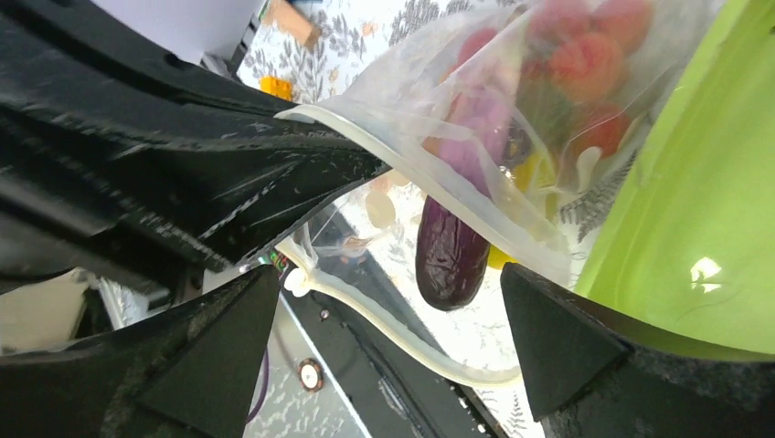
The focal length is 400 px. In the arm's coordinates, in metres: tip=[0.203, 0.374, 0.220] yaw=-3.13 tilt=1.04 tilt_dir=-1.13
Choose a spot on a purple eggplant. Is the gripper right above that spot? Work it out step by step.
Purple eggplant: at (452, 246)
Going straight down, the gripper lands at: (539, 251)
Gap right in the picture ≈ 0.006 m, after correcting for the viewing angle (in raw pixels, the point is left of the landing spot)
Gap up in the picture ≈ 0.009 m
Picture right, in the arm's axes = (cos(yaw), sin(yaw)) = (cos(-3.13), sin(-3.13)) = (-1.000, -0.012)
Picture up, in the arm's axes = (-sin(yaw), cos(yaw)) = (0.012, -1.000)
Move = gap right × picture right + gap up × picture up = 0.006 × (-1.000, -0.012) + 0.009 × (0.012, -1.000) = (-0.006, -0.009) m
Target = tip + move = (0.203, 0.374) + (-0.006, -0.009) = (0.197, 0.365) m
Distance to move = √((-0.006)² + (-0.009)²) = 0.011 m
Lined up (within 0.02 m)? 0.011 < 0.02, so yes
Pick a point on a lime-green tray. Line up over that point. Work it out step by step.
Lime-green tray: at (695, 210)
Going straight down, the gripper lands at: (539, 251)
Gap right in the picture ≈ 0.103 m
Gap up in the picture ≈ 0.030 m
Picture right, in the arm's axes = (cos(yaw), sin(yaw)) = (cos(-3.13), sin(-3.13)) = (-1.000, -0.012)
Picture up, in the arm's axes = (-sin(yaw), cos(yaw)) = (0.012, -1.000)
Move = gap right × picture right + gap up × picture up = 0.103 × (-1.000, -0.012) + 0.030 × (0.012, -1.000) = (-0.103, -0.031) m
Target = tip + move = (0.203, 0.374) + (-0.103, -0.031) = (0.100, 0.343) m
Distance to move = √((-0.103)² + (-0.031)²) = 0.108 m
Lined up to begin with (within 0.02 m)? 0.108 ≥ 0.02, so no
